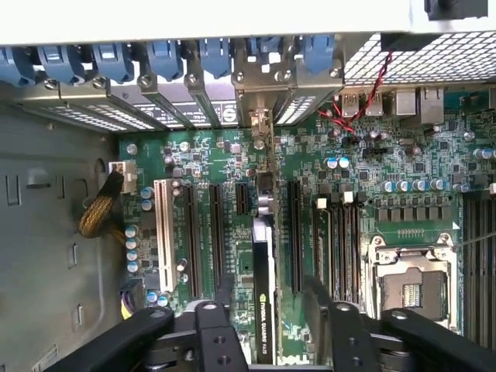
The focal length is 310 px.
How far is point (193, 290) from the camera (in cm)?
24.0
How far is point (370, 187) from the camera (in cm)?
24.3
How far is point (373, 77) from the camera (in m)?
0.18
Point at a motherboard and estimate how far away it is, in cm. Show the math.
Pixel: (369, 216)
Endpoints: (128, 260), (465, 217)
Span in the image = √((465 − 128)² + (260 − 217)²) = 340 px
Actual span ≈ 27.1 cm
Depth = focal length × actual span ÷ span in the image = 310 × 27.1 ÷ 340 = 24.7 cm
